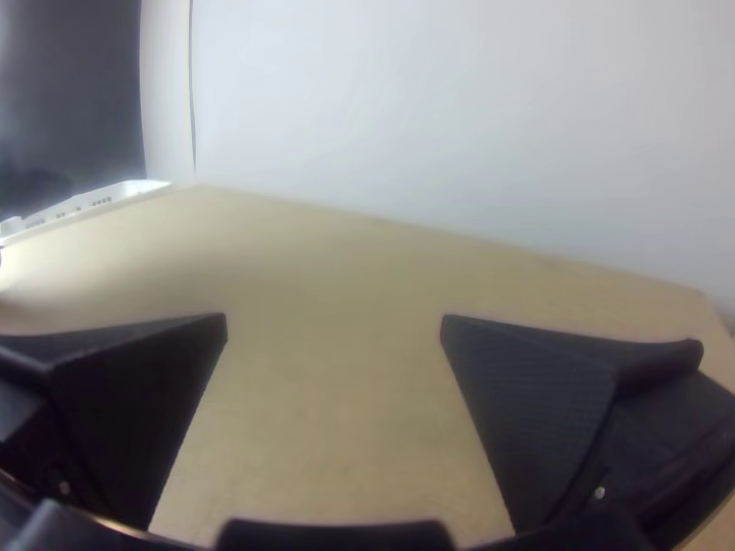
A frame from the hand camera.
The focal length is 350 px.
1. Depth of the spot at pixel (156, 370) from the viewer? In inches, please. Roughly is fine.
3 inches
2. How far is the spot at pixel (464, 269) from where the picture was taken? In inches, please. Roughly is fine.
18 inches
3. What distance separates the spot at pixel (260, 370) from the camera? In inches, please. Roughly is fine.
11 inches
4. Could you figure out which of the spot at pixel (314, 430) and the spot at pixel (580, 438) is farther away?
the spot at pixel (314, 430)
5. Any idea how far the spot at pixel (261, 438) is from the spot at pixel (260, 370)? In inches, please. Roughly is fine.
3 inches
